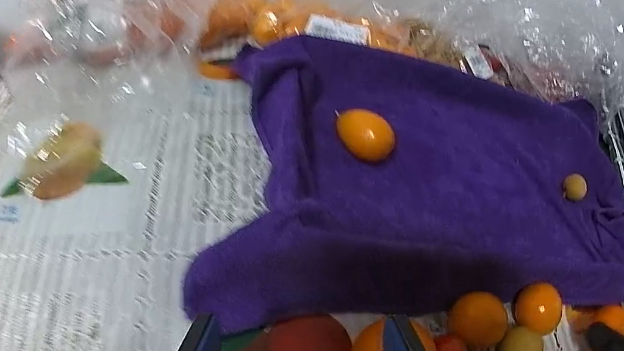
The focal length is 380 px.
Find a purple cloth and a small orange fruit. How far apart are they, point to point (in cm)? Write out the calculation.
Purple cloth: pixel (437, 194), depth ≈ 24.3 cm
Small orange fruit: pixel (365, 136), depth ≈ 23.0 cm
Gap across the image ≈ 6.3 cm
Depth gap = 24.3 - 23.0 = 1.3 cm
Total distance = sqrt(gap across the image^2 + depth gap^2) = sqrt(6.3^2 + 1.3^2) = 6.4 cm
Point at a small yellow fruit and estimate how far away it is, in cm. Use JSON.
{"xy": [575, 186], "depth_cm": 26.7}
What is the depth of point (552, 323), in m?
0.175
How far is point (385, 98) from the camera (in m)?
0.301
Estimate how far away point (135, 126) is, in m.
0.234
